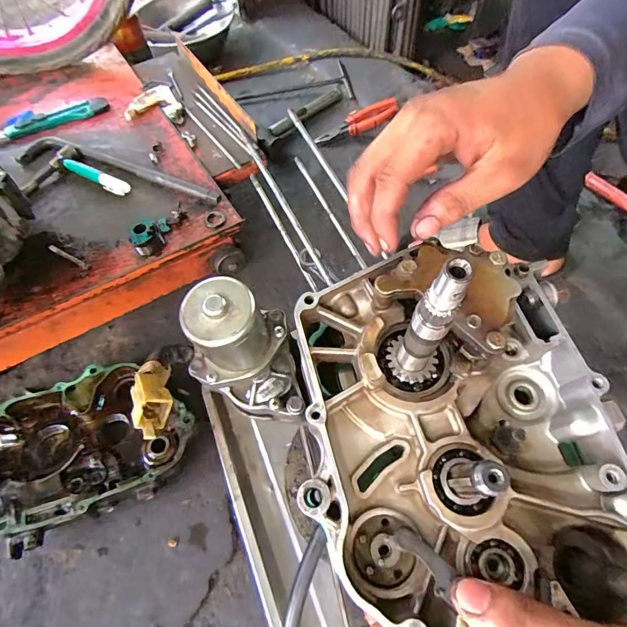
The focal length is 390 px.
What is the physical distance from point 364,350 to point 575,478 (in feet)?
0.45

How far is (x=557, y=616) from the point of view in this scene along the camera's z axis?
16.6 centimetres

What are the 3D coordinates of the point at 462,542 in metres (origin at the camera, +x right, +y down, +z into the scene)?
(0.079, 0.121, 0.207)

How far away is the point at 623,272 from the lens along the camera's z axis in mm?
610

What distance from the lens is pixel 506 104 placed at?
0.21 meters

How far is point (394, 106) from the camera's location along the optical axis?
0.81 meters

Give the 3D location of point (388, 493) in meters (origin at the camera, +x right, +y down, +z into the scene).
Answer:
(0.042, 0.102, 0.222)

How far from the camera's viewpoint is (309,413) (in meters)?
0.23

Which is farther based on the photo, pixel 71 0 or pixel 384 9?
pixel 384 9

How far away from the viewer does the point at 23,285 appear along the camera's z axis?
1.485ft

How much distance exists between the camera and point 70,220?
19.85 inches

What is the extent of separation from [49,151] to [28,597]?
56.5cm

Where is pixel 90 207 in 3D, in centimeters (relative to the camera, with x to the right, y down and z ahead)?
(-29.3, -13.9, 51.5)

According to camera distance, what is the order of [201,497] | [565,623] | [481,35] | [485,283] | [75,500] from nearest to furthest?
[565,623] < [485,283] < [75,500] < [201,497] < [481,35]

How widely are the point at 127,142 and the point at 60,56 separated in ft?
0.90

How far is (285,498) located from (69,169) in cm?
52.6

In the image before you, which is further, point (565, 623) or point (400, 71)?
point (400, 71)

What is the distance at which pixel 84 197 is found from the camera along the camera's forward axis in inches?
20.56

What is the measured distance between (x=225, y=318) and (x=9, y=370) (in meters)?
0.52

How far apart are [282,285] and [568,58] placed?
18.85 inches

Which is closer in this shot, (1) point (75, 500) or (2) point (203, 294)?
(2) point (203, 294)

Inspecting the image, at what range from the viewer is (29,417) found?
51.3 cm

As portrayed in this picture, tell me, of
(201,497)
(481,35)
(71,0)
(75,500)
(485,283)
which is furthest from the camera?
(481,35)
